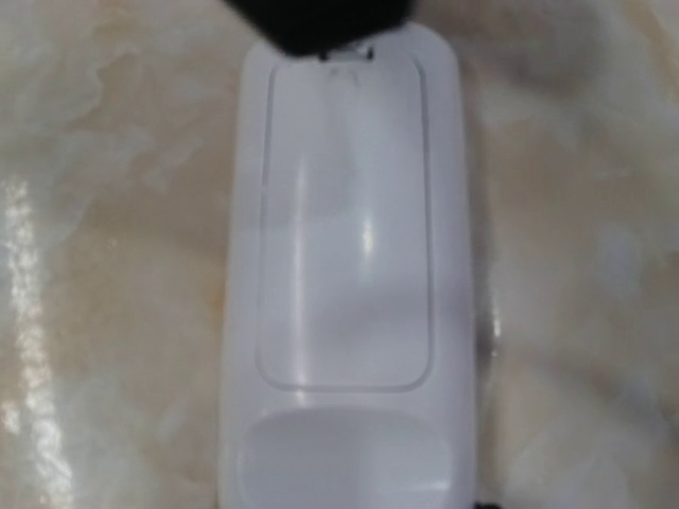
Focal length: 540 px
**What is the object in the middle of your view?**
It looks like a white plastic remote control lying with its back facing up.

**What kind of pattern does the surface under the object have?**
Glossy beige, marble-like veining

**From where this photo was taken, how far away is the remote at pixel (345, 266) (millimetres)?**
Around 87 mm

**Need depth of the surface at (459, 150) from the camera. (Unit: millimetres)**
Around 100 mm

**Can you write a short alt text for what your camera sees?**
A white plastic device with a rounded rectangular cover lies on a shiny beige surface, with a dark shape at the top edge.

